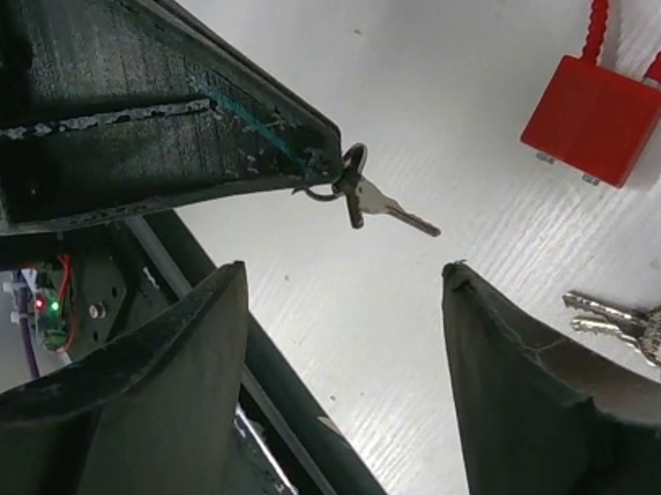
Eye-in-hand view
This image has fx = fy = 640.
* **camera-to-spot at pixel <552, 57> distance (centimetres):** 21.0
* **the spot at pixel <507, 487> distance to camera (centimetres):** 8.8
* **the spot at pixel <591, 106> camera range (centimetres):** 18.5
